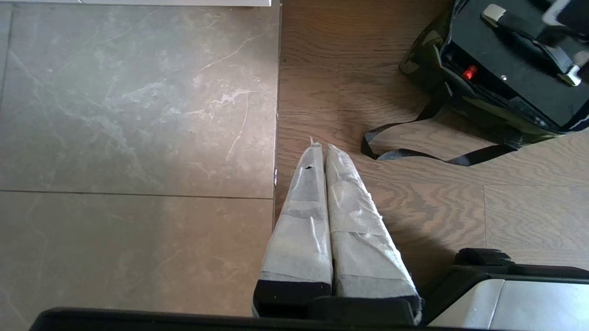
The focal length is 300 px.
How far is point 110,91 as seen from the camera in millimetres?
649

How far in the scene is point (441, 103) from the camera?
21.17 inches

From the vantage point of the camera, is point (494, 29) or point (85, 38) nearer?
point (494, 29)

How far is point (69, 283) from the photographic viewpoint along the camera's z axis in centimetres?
61.5

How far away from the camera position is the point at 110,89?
0.649 m

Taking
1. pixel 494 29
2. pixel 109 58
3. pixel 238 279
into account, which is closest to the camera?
pixel 494 29

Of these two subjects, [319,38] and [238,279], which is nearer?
[238,279]

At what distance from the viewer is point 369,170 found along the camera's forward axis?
0.634m

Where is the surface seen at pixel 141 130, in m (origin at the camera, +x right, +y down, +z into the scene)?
(-0.338, -0.086, 0.638)

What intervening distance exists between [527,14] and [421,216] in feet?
1.341

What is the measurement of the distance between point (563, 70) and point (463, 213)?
30.3 centimetres

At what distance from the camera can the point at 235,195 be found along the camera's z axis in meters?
0.623

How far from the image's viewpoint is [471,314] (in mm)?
360

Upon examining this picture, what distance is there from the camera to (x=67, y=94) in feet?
2.135

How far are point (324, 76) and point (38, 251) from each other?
0.724 metres

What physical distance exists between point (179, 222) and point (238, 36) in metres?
0.429

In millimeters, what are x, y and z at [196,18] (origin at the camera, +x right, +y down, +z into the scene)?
(-232, -346, 672)

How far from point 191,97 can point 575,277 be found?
70.4cm

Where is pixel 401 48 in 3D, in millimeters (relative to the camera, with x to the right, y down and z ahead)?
(230, -273, 662)

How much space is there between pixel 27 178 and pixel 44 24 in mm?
352

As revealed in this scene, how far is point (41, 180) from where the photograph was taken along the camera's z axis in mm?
637

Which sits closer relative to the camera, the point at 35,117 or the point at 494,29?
the point at 494,29

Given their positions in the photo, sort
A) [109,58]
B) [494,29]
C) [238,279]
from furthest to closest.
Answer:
[109,58], [238,279], [494,29]
